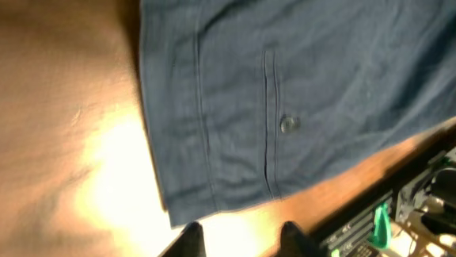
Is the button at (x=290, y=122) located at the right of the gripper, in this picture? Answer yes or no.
yes
